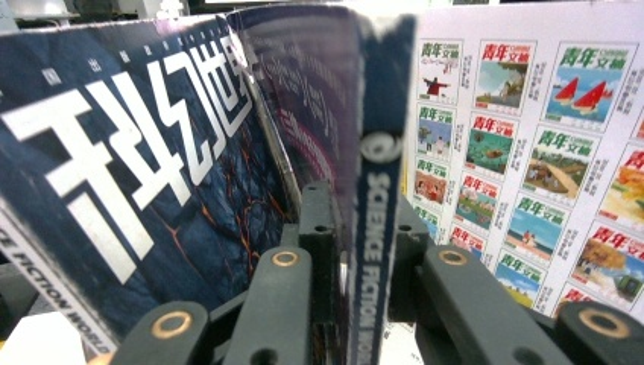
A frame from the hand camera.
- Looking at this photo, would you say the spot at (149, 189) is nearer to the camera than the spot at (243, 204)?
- Yes
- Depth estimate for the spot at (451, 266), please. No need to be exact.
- 7 cm
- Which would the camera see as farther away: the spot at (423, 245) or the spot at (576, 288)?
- The spot at (576, 288)
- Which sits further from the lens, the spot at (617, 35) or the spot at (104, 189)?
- The spot at (617, 35)
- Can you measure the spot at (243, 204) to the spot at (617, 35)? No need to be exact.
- 16 cm
